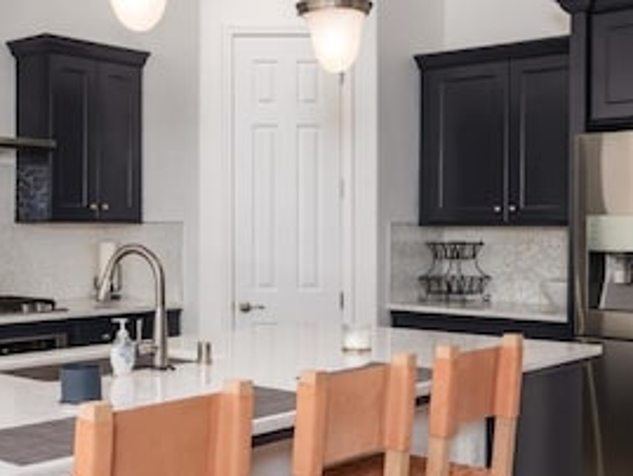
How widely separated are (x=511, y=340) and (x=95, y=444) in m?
1.54

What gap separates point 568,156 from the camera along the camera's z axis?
5.33m

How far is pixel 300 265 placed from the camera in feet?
18.4

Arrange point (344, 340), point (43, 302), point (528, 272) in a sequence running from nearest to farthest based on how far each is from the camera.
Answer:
point (344, 340), point (43, 302), point (528, 272)

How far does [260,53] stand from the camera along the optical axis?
5.58 metres

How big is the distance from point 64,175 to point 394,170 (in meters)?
1.82

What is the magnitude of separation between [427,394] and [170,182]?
3.22 meters

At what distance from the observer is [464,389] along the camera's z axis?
268 centimetres

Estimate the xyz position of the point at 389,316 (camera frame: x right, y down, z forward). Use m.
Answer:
(0.39, 0.43, 5.68)

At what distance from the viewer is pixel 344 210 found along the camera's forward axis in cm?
564

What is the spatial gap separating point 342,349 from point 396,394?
1.01m

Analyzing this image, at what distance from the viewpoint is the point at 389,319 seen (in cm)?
568

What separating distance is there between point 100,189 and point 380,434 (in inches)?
132

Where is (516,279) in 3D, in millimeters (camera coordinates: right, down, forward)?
(1111, 233, 5976)

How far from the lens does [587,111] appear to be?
5.06 meters

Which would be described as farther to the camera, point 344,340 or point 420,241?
point 420,241

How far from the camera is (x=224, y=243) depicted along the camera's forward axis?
5.52m

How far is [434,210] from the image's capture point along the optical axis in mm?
5904

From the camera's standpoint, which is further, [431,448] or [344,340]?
[344,340]

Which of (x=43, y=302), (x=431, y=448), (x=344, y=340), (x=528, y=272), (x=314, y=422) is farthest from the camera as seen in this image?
(x=528, y=272)

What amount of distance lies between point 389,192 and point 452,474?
9.74 feet

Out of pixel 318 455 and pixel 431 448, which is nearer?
pixel 318 455

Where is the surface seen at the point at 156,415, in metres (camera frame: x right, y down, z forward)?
(-0.28, 0.31, 1.76)
